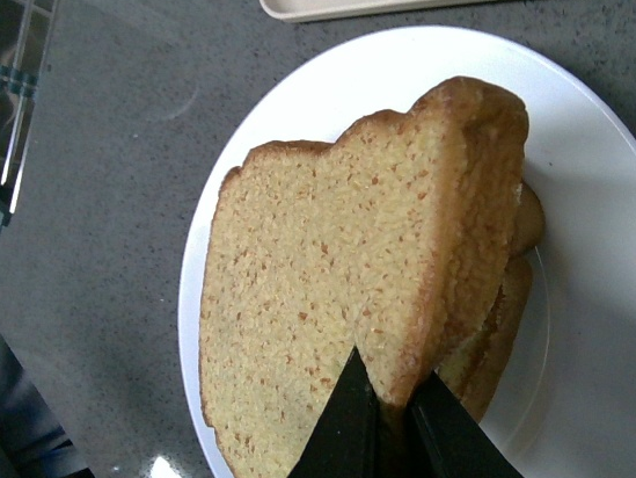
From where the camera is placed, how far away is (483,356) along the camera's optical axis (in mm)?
122

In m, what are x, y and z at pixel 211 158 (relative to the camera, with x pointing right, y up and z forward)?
(-0.071, 0.054, 0.312)

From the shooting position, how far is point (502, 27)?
18.5cm

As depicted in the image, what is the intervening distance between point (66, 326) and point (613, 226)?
448 millimetres

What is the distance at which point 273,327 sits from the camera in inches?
5.02

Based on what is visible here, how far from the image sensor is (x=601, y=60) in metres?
0.159

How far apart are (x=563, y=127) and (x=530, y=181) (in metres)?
0.020

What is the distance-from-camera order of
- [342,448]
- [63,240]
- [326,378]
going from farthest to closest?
[63,240] > [326,378] > [342,448]

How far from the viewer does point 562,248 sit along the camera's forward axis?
0.146m

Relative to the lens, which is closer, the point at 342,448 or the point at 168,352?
the point at 342,448

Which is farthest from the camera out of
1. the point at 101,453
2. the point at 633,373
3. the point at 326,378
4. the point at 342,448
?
the point at 101,453

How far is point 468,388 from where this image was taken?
4.66 inches

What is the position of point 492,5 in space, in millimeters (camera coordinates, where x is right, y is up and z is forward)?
(72, 96, 189)

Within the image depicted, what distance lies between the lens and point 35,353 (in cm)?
47.3

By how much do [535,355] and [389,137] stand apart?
10.3 cm

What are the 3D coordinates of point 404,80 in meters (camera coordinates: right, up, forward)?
(0.036, 0.065, 0.190)

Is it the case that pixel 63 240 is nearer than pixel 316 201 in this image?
No

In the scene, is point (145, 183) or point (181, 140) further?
point (145, 183)

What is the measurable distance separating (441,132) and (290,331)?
65 millimetres

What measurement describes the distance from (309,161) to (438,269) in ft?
0.190

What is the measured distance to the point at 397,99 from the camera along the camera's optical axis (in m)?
0.194

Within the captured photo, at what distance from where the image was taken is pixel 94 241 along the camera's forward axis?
416 millimetres
